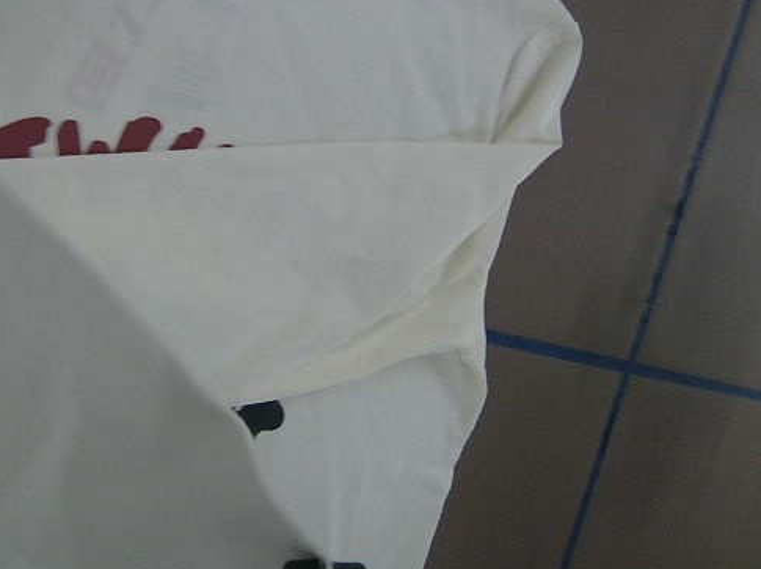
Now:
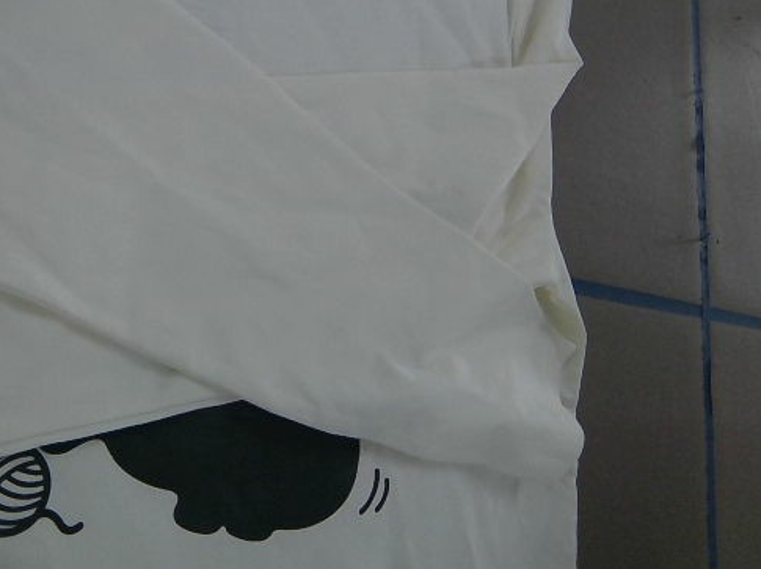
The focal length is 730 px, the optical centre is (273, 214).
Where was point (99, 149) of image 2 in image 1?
[73, 211]
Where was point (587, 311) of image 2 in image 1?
[504, 366]
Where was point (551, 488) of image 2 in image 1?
[424, 499]
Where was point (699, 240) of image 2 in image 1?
[645, 302]
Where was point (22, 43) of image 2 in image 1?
[19, 118]
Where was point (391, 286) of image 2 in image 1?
[314, 335]
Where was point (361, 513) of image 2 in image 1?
hidden
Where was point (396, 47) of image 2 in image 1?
[375, 119]
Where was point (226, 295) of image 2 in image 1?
[164, 334]
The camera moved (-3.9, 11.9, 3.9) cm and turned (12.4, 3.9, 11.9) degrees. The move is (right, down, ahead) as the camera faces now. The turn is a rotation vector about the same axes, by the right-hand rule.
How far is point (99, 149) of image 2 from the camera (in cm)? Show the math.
In image 1: (73, 211)
Lens distortion: small
Without the rotation = (73, 211) rotated by (-12.4, -3.9, -11.9) degrees = (33, 421)
Disparity in y = 421 - 149 = 272 px
Pixels from centre = 421 - 214 = 207 px
Depth = (focal length × move down - pixels from centre × move ahead) / disparity = (730 × 11.9 - 207 × 3.9) / 272 = (8687 - 807.3) / 272 = 7879.7 / 272 = 29.0 cm
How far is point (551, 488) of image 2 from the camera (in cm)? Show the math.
In image 1: (424, 499)
Lens distortion: small
Without the rotation = (424, 499) rotated by (-12.4, -3.9, -11.9) degrees = (465, 656)
Disparity in y = 656 - 488 = 168 px
Pixels from centre = 656 - 214 = 442 px
Depth = (focal length × move down - pixels from centre × move ahead) / disparity = (730 × 11.9 - 442 × 3.9) / 168 = (8687 - 1723.8) / 168 = 6963.2 / 168 = 41.4 cm
